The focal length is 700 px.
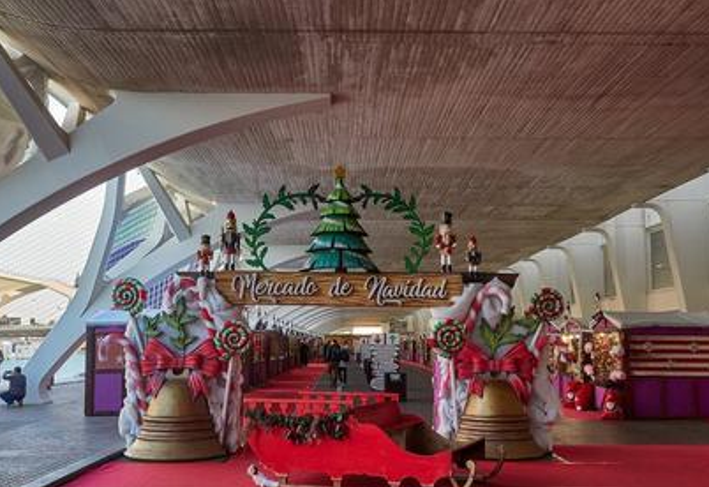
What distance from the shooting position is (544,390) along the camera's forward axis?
1140 cm

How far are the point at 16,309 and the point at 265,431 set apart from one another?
55937 mm

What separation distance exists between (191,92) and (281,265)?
2022 centimetres

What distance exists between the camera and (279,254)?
103ft

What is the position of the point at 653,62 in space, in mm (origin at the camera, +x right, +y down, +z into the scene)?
(4605, -2772, 10829)

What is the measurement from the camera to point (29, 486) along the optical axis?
8.34m

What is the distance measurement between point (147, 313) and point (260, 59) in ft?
15.1

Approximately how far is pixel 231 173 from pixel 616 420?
11769 mm

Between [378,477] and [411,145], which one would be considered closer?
[378,477]

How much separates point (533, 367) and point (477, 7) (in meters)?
5.75

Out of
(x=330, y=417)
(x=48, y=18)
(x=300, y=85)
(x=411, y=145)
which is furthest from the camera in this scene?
(x=411, y=145)

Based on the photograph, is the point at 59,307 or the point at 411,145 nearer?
the point at 411,145

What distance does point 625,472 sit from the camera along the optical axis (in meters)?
9.90

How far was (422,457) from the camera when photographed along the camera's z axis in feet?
26.4

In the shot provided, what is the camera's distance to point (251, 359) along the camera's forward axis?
23954 mm

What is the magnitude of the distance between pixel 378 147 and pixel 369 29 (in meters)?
5.86

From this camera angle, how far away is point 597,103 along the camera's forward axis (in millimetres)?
12674

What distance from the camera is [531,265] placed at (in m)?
44.3

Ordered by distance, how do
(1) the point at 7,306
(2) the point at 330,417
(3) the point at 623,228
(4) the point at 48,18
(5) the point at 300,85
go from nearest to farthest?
(2) the point at 330,417
(4) the point at 48,18
(5) the point at 300,85
(3) the point at 623,228
(1) the point at 7,306

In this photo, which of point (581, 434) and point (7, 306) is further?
point (7, 306)

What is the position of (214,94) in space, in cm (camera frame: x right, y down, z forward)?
(-247, -262, 1254)

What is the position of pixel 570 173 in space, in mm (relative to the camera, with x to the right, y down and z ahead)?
(5564, -1778, 17989)

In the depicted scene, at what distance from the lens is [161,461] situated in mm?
10582
